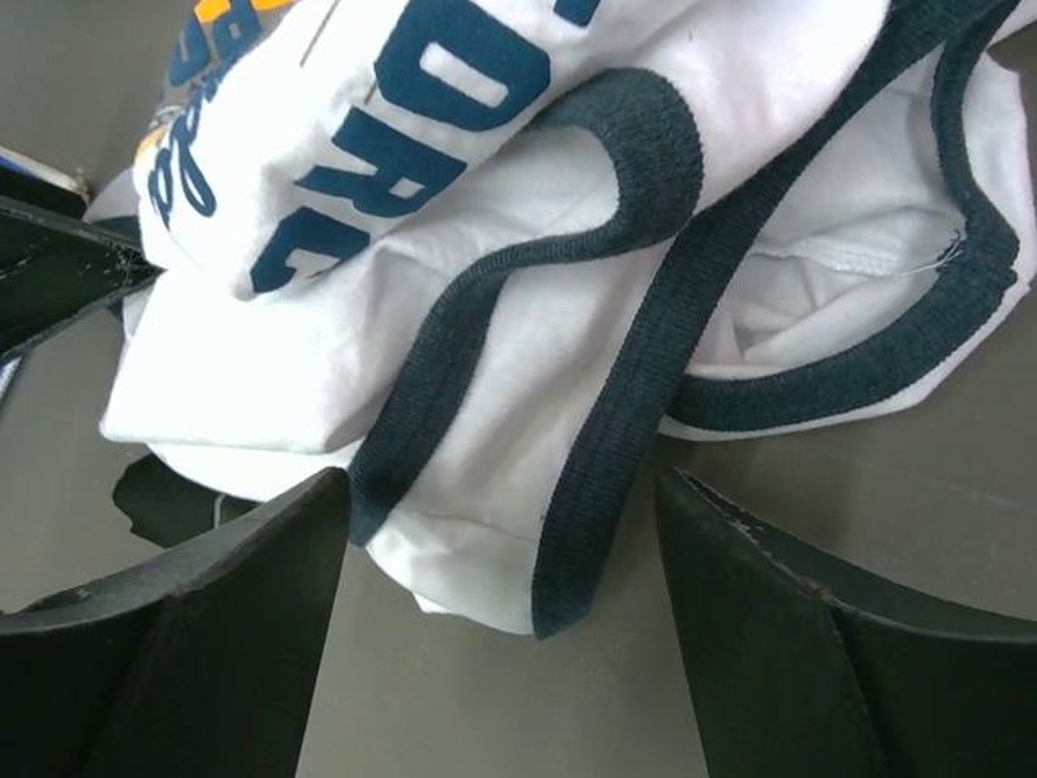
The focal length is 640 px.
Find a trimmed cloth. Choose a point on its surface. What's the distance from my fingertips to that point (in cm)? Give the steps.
Where the fingertips would meet: pixel (502, 480), depth ≈ 14.9 cm
Trimmed cloth: pixel (533, 307), depth ≈ 14.1 cm
Forward = object depth - fingertip depth = 14.1 - 14.9 = -0.8 cm
Right of the fingertips ≈ 0.7 cm
Down from the fingertips ≈ -3.9 cm
Straight-line distance = √(forward² + right² + down²) = √((-0.8)² + 0.7² + (-3.9)²) = 4.0 cm
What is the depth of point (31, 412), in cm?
29.5
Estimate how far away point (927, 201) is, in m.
0.144
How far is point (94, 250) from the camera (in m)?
0.209
